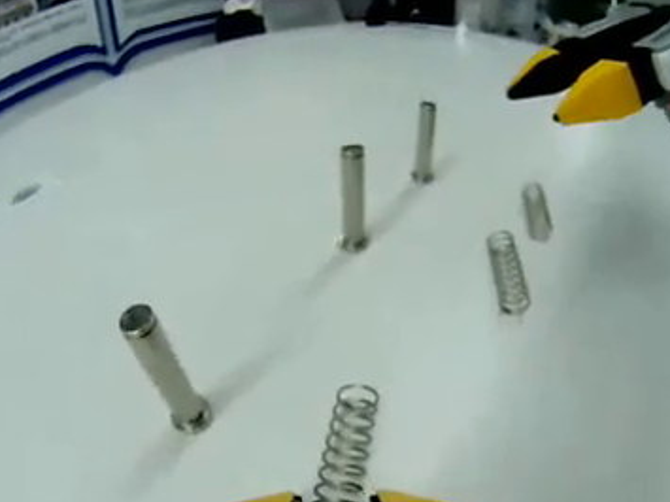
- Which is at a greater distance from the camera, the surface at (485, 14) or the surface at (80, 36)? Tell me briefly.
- Farther: the surface at (485, 14)
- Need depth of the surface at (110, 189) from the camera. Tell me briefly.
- It's roughly 30.7 cm from the lens.
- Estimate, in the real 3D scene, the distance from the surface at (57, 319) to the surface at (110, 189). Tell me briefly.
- approx 15.8 cm
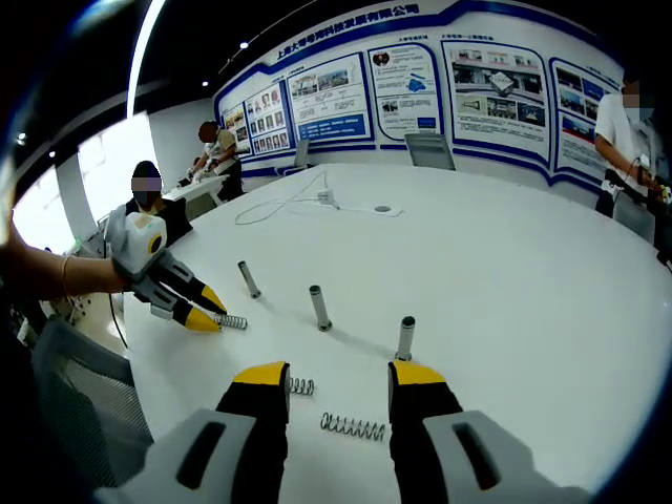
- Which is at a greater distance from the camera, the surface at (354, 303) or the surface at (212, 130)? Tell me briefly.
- Farther: the surface at (212, 130)
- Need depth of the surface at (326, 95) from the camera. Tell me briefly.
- It's roughly 207.6 cm from the lens.
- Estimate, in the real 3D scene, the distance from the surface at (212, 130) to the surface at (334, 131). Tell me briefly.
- approx 148.2 cm
